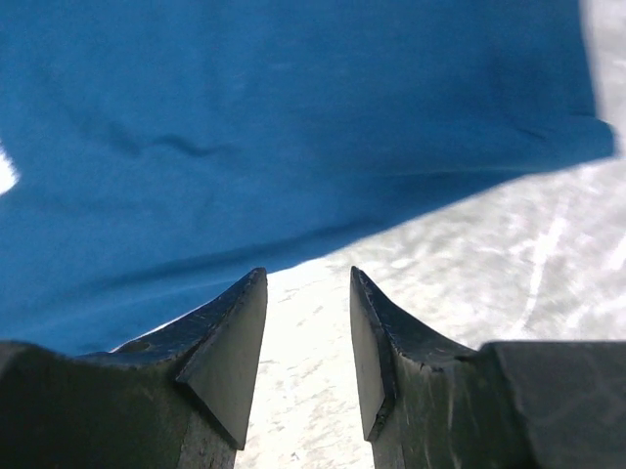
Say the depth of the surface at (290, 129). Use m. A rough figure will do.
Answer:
0.18 metres
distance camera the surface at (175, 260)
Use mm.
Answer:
215 millimetres
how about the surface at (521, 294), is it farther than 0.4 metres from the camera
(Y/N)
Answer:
N
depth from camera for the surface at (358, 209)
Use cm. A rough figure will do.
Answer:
20 centimetres
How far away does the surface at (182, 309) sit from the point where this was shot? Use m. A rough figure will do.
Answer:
0.23 metres
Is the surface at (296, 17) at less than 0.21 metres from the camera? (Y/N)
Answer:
Y
